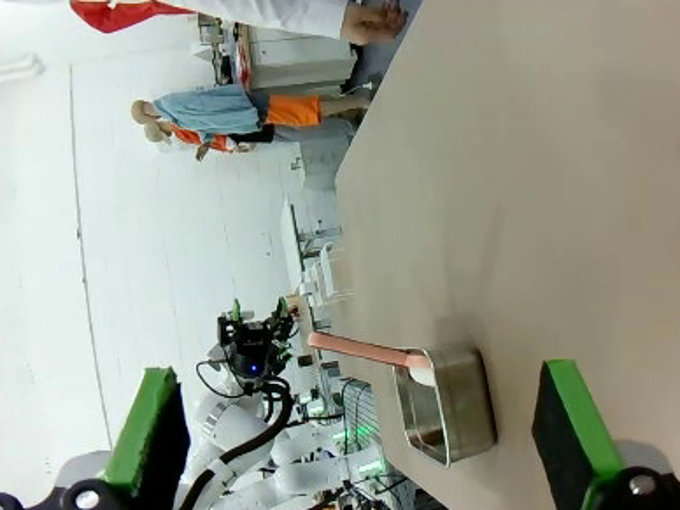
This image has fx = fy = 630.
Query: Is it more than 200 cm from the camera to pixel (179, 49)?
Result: Yes.
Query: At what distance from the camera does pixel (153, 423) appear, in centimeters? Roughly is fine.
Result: 12 cm.
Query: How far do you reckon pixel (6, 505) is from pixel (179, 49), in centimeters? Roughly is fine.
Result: 508 cm.
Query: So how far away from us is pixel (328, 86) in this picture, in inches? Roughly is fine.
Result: 170 in.
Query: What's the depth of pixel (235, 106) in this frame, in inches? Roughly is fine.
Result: 168 in.
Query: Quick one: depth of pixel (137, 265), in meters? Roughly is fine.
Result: 4.47 m.
